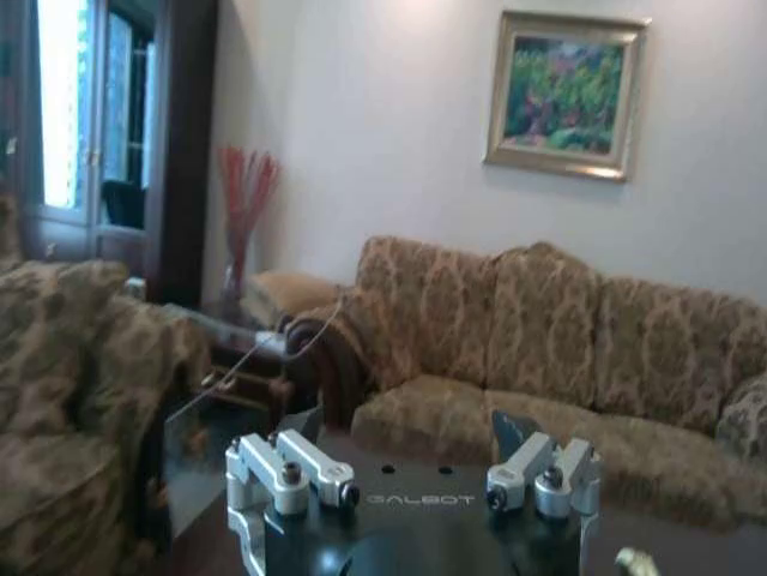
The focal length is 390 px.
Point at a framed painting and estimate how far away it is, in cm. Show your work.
Position in the image: (566, 95)
Endpoints: (495, 83), (637, 101)
Size in pixels = sqrt((637 - 495)^2 + (101 - 83)^2) = 143 px
Physical size ≈ 77.4 cm
Depth = focal length * physical size / size in pixels = 390 * 77.4 / 143 = 211.1 cm
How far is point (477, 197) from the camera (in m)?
2.33
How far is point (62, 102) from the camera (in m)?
2.37
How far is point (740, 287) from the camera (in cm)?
206.8
